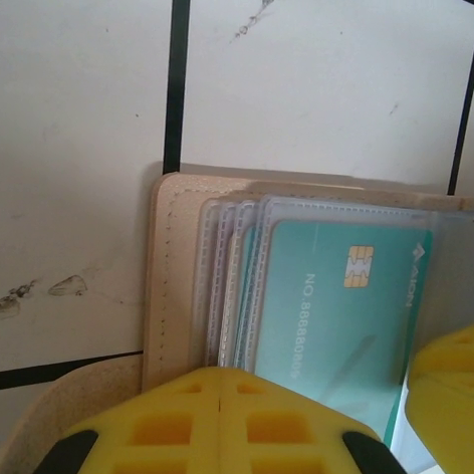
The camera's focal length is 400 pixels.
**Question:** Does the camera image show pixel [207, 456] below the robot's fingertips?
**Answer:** Yes.

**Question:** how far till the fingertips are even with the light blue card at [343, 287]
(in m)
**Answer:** About 0.017 m along the axis.

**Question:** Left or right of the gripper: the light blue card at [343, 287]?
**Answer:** Pretty sure it's right.

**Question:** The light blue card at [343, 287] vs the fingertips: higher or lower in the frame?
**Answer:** The light blue card at [343, 287] is higher in the frame.

